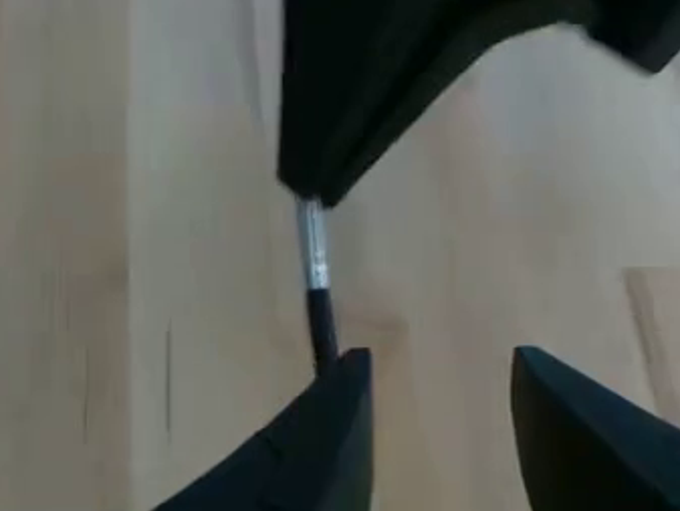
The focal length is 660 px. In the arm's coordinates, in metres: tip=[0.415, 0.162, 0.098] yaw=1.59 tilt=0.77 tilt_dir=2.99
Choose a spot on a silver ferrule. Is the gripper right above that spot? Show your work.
Silver ferrule: pixel (311, 237)
Where the gripper would land: (370, 458)
Offset right in the picture: about -0.023 m
Offset up in the picture: about 0.071 m
Picture right, in the arm's axes = (cos(yaw), sin(yaw)) = (cos(1.59), sin(1.59)) = (-0.019, 1.000)
Picture up, in the arm's axes = (-sin(yaw), cos(yaw)) = (-1.000, -0.019)
Move = offset right * picture right + offset up * picture up = -0.023 * (-0.019, 1.000) + 0.071 * (-1.000, -0.019) = (-0.071, -0.024) m
Target = tip + move = (0.415, 0.162) + (-0.071, -0.024) = (0.344, 0.138) m
Length of the move = sqrt((-0.071)^2 + (-0.024)^2) = 0.075 m
Lined up (within 0.02 m)? 0.075 >= 0.02, so no
